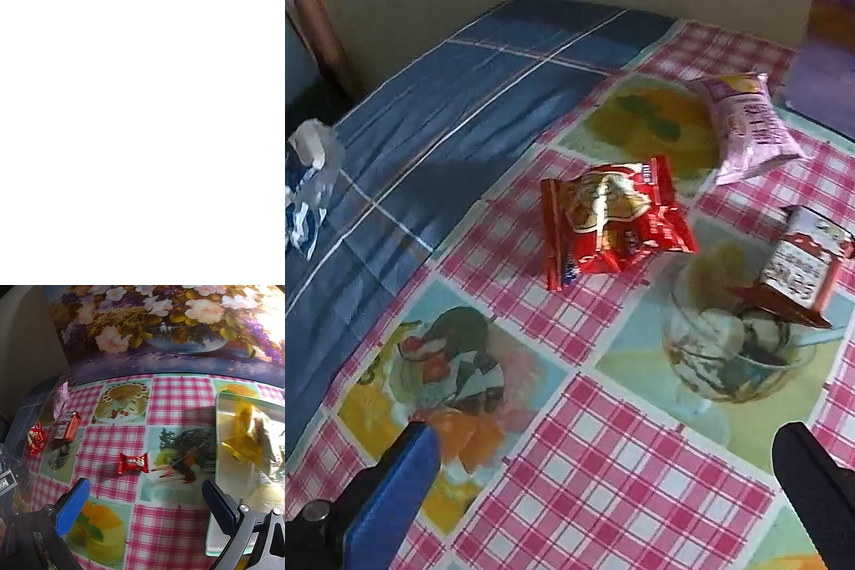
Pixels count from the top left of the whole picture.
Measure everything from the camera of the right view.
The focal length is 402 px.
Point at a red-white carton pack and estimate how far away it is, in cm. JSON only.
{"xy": [801, 264], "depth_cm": 19.6}
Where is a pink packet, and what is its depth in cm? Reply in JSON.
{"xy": [749, 125], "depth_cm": 23.1}
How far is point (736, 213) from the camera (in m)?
0.24
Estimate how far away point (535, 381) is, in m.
0.21
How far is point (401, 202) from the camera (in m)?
0.29
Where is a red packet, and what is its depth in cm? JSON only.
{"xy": [614, 222], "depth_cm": 21.2}
